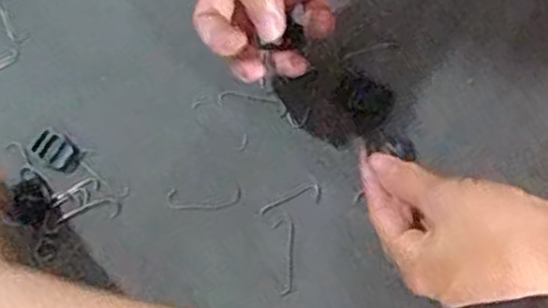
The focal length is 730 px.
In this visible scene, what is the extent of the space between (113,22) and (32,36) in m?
0.05

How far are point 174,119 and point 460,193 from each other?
0.20 metres

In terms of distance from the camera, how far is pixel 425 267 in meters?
0.35

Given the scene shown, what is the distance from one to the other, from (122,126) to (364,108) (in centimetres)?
15.6

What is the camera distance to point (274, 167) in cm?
45.8

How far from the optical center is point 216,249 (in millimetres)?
448

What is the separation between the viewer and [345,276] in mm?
446

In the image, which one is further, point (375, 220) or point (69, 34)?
point (69, 34)

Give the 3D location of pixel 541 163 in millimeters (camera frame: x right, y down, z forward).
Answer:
(170, 6, 455)

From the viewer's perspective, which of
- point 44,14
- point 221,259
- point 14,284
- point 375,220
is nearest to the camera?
point 14,284

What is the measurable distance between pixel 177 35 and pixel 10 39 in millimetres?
109

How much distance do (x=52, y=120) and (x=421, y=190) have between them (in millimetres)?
245

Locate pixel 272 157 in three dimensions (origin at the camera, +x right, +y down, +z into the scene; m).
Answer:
(-0.001, 0.002, 0.460)

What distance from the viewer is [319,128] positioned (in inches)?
18.26

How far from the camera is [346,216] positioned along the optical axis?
45.1 cm

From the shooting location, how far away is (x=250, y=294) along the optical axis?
44.3 centimetres

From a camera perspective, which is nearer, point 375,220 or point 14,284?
point 14,284

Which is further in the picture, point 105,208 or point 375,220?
point 105,208

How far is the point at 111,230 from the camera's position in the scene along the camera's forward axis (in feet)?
1.50

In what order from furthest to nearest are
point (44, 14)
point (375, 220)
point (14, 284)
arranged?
point (44, 14)
point (375, 220)
point (14, 284)

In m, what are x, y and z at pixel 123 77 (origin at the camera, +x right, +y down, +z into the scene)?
(-0.097, -0.050, 0.479)

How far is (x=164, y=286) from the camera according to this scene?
0.44 m

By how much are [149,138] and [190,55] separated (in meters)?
0.06
